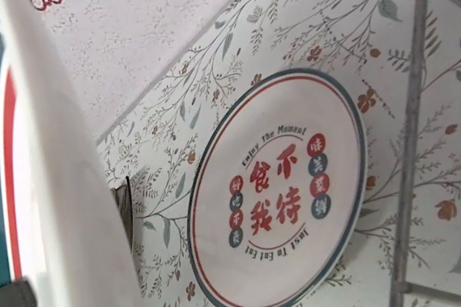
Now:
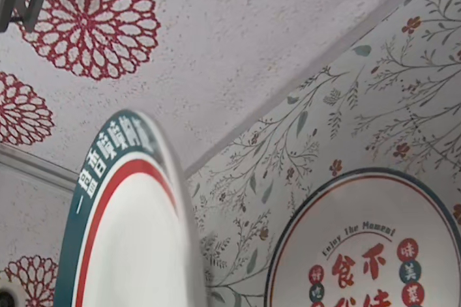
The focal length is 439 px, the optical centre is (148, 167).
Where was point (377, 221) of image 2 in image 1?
[290, 123]
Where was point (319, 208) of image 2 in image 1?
[239, 120]
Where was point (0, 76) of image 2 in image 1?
out of view
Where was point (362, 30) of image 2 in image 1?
out of view
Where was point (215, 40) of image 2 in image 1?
out of view
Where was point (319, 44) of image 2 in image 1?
out of view
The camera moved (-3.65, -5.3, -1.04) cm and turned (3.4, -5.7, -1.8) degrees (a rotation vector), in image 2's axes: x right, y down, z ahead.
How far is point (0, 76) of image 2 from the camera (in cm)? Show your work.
Same point in image 1: out of view, so can't triangulate
Estimated depth ≈ 72.0 cm
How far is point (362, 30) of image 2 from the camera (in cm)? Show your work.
Same point in image 1: out of view, so can't triangulate
Estimated depth ≈ 49.6 cm
